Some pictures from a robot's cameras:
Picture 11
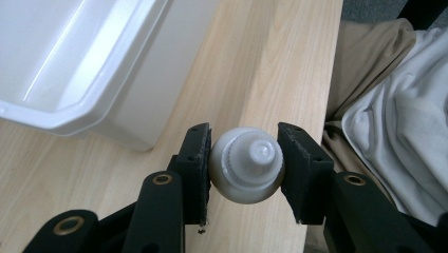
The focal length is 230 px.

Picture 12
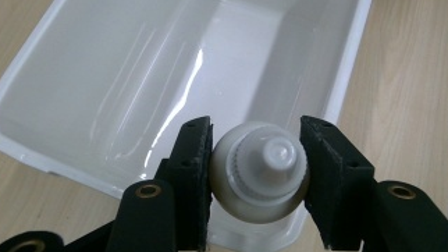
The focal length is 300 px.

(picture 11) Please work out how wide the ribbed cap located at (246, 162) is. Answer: Approximately 2.0 cm.
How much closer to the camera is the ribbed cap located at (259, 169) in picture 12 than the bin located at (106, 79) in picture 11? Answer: 2.5 cm.
